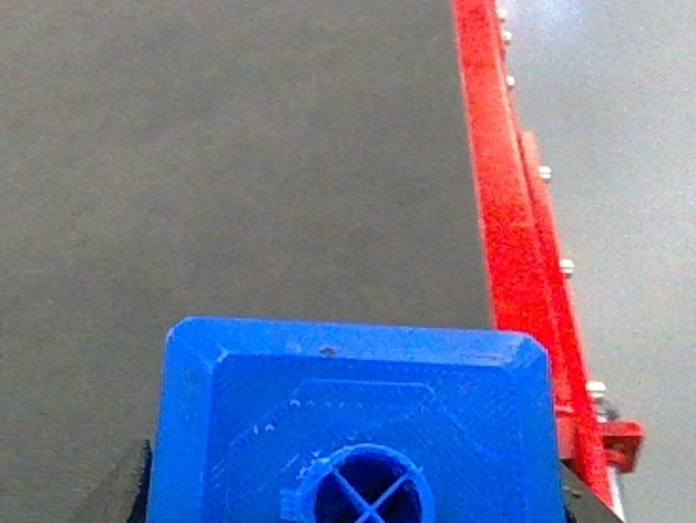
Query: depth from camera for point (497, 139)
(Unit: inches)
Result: Looks like 20.1 inches.
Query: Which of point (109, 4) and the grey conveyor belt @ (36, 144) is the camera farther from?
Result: It would be point (109, 4).
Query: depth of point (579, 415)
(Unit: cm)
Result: It's roughly 33.8 centimeters from the lens.
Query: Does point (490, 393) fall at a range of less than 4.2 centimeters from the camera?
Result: No
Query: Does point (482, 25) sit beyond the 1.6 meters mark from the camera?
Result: No
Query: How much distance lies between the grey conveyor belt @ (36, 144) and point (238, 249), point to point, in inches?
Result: Looks like 8.9 inches.
